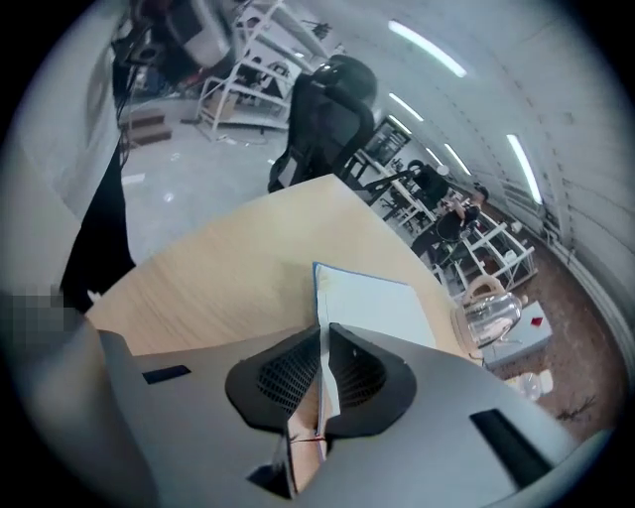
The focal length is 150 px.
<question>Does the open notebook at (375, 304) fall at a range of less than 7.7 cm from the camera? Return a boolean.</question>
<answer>False</answer>
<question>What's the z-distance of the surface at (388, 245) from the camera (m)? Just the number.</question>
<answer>0.349</answer>
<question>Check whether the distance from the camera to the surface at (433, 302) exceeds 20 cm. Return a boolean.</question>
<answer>True</answer>
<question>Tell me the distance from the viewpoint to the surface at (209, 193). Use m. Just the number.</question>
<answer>1.002</answer>
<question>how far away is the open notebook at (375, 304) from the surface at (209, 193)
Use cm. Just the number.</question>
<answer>140.5</answer>
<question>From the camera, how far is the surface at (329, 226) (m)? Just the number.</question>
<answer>0.250</answer>
